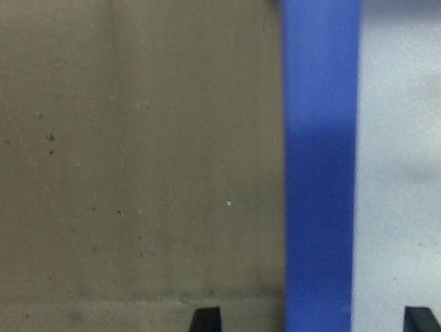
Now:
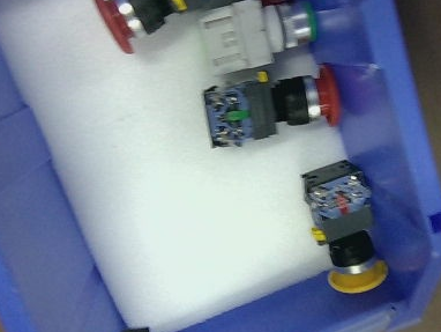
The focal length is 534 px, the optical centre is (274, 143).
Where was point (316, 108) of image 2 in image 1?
out of view
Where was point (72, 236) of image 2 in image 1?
out of view
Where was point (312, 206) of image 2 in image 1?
out of view
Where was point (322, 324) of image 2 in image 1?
out of view
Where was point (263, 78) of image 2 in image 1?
out of view
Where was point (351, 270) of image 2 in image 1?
out of view
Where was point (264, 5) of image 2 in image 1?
out of view
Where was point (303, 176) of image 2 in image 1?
out of view
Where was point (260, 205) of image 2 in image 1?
out of view
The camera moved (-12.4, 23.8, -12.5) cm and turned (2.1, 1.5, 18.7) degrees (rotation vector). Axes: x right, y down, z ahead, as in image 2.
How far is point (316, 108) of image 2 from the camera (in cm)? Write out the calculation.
In image 1: out of view, so can't triangulate
Depth ≈ 30.1 cm
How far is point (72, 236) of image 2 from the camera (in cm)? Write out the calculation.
In image 1: out of view, so can't triangulate
Depth ≈ 32.1 cm
